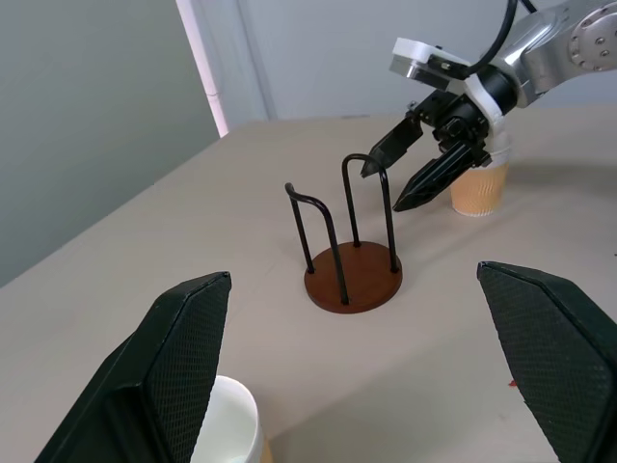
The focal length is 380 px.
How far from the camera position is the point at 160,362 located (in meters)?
0.064

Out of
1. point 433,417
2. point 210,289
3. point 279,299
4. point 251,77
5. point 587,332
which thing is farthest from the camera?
point 251,77

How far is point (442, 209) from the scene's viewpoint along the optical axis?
0.428 meters

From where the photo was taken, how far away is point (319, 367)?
30.0 cm

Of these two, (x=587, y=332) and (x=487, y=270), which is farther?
(x=487, y=270)

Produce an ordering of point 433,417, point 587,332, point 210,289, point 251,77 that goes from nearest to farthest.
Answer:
point 587,332, point 210,289, point 433,417, point 251,77

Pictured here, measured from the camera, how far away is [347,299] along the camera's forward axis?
341 mm

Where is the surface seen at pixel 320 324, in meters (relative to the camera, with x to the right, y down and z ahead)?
(0.009, 0.080, 0.337)

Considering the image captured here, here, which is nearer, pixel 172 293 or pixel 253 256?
pixel 172 293

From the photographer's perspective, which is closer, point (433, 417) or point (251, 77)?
point (433, 417)

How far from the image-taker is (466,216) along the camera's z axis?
0.412 meters

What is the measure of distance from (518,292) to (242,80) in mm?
1025

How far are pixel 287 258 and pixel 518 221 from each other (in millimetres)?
242

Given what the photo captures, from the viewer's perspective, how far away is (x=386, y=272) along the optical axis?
1.190 feet

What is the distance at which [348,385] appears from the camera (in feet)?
0.928

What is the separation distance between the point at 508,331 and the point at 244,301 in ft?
1.030

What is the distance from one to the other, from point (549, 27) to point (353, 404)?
331 millimetres

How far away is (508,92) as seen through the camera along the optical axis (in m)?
0.326

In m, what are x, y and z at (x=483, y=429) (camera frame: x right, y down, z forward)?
(0.107, 0.121, 0.233)

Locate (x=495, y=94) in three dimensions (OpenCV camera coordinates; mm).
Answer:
(158, -119, 323)

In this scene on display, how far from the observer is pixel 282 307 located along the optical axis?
36.2 cm

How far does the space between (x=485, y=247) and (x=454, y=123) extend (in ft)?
0.404

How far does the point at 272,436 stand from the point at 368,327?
114 millimetres
